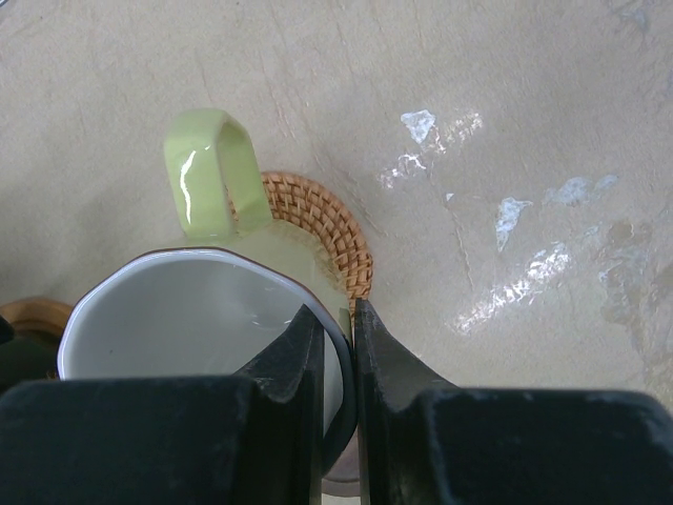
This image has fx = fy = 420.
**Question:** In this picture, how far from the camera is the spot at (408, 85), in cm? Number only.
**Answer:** 21.9

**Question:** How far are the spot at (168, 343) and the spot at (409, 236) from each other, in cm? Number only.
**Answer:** 13.5

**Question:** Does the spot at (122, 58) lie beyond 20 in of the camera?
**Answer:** no

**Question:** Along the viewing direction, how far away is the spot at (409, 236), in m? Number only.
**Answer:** 0.229

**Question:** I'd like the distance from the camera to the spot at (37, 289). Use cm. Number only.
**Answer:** 23.9

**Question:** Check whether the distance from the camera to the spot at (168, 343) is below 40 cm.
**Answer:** yes

